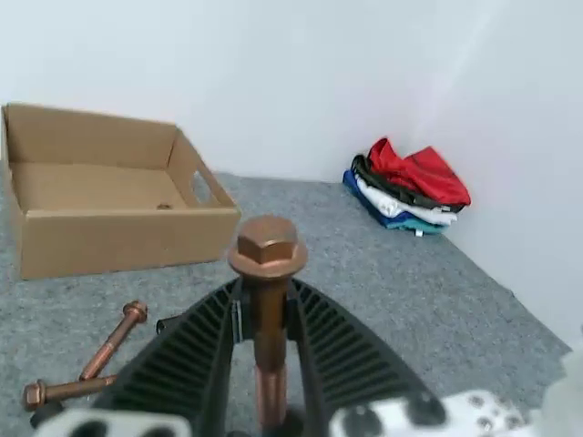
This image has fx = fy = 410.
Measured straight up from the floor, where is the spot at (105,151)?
0.026 m
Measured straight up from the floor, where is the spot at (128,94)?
0.097 m
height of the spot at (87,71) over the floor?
0.114 m
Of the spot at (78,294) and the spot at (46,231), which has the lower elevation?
the spot at (78,294)
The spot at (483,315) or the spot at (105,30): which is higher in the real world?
the spot at (105,30)
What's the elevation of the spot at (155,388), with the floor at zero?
0.206 m
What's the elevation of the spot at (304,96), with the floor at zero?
0.141 m
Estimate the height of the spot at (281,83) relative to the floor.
0.152 m
